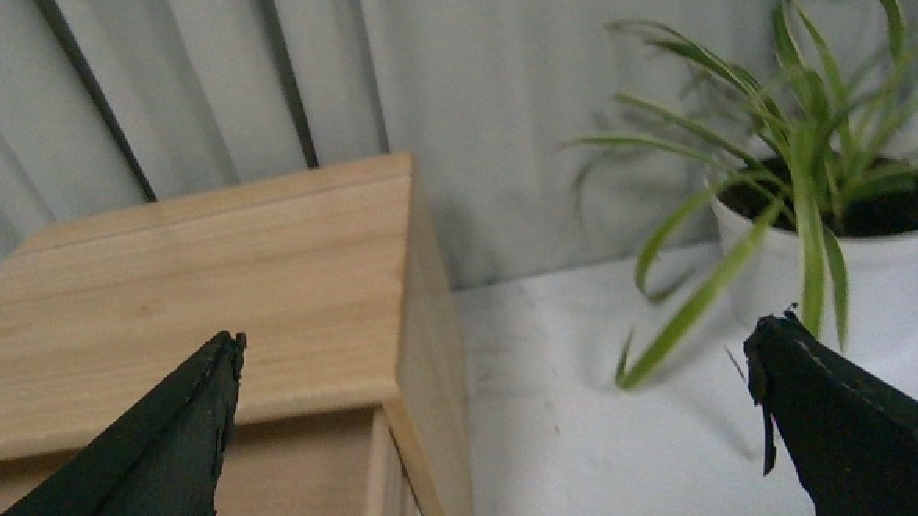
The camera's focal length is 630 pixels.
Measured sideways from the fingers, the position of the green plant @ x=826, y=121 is 27.6cm right.
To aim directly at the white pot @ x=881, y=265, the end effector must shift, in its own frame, down.
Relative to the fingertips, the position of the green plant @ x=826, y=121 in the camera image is higher.
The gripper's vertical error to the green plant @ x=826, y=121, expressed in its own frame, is 10.0cm down.
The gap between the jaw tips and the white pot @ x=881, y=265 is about 43.6cm.
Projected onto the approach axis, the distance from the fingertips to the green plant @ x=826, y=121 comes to 32.6cm.
